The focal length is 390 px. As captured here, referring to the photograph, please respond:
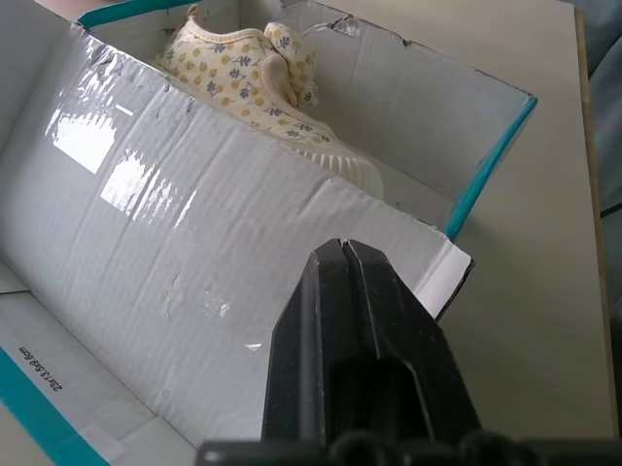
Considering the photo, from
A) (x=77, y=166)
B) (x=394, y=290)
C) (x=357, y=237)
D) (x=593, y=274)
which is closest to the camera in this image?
(x=394, y=290)

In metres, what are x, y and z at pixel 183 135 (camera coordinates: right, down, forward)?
(-0.052, -0.041, 0.154)

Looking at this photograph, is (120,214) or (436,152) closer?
(120,214)

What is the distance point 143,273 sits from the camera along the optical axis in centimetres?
15.2

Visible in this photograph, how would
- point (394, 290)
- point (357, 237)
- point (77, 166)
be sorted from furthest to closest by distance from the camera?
point (77, 166) > point (357, 237) > point (394, 290)

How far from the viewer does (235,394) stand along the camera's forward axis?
0.136 m

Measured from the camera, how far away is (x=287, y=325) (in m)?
0.070

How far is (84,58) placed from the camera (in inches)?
6.96

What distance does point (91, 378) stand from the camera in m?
0.150

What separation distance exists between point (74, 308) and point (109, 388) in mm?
40

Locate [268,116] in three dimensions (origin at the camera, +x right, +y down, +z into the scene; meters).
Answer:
(-0.021, -0.059, 0.189)

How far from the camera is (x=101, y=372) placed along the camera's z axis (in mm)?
154

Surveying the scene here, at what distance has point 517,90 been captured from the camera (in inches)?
8.02

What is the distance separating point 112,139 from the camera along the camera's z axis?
0.538 ft

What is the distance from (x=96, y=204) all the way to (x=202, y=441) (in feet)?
0.348

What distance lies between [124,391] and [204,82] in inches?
6.00

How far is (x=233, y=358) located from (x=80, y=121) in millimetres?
129

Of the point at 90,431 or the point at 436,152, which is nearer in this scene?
the point at 90,431

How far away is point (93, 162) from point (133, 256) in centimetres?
4.9

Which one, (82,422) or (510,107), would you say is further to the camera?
(510,107)

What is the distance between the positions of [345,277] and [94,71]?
0.169 meters

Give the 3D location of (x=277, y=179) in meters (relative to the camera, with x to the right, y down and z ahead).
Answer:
(-0.013, -0.021, 0.140)

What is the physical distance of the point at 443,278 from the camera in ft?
0.384
